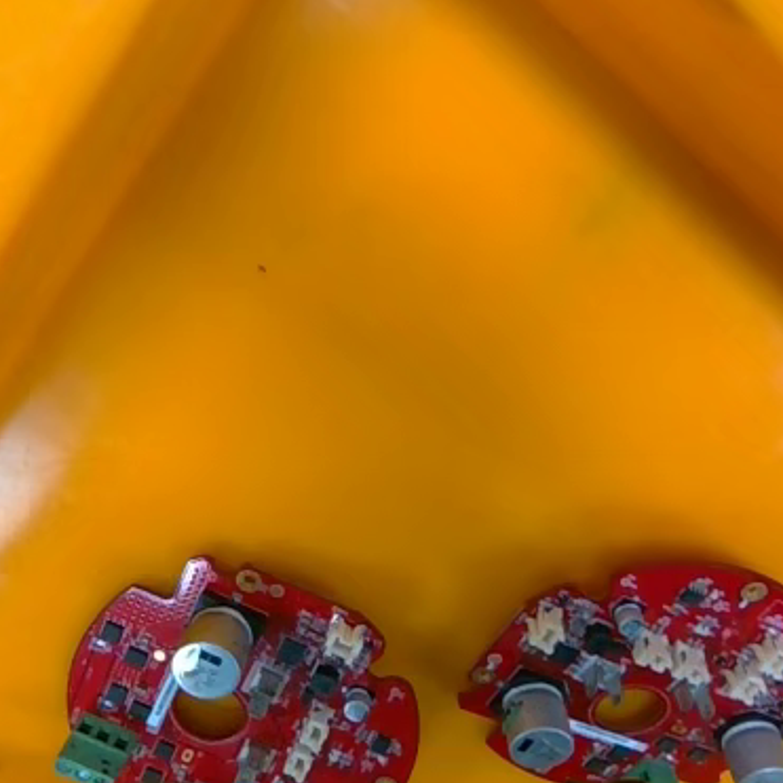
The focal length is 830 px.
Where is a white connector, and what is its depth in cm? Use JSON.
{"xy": [547, 629], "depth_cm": 19.7}
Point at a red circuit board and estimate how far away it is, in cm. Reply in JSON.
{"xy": [127, 653], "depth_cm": 20.7}
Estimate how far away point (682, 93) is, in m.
0.144
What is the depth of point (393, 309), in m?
0.178
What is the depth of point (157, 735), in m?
0.217
